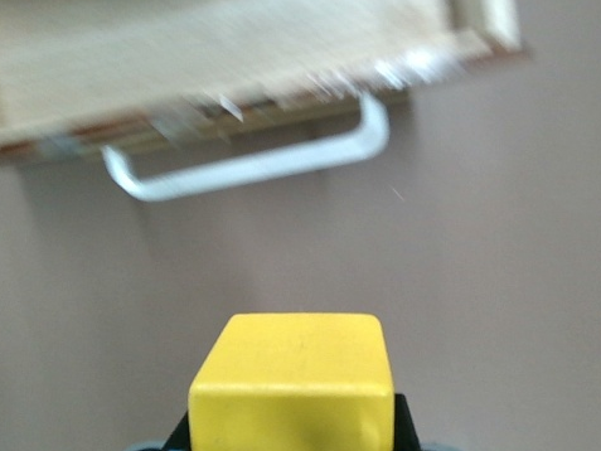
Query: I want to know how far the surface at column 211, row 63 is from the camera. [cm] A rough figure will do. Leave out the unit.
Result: 32
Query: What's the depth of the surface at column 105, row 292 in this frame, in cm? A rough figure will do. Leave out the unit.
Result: 47
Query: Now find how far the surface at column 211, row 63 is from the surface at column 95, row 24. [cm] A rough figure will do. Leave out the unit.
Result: 8
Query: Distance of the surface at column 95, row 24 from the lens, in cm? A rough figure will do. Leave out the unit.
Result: 32
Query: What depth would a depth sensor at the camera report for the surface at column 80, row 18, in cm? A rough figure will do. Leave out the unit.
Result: 32
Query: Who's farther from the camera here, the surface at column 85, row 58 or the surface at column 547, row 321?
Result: surface at column 547, row 321
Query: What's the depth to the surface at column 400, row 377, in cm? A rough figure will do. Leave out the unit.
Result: 47
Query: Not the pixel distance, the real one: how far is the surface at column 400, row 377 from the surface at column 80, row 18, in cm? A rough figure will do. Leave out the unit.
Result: 40
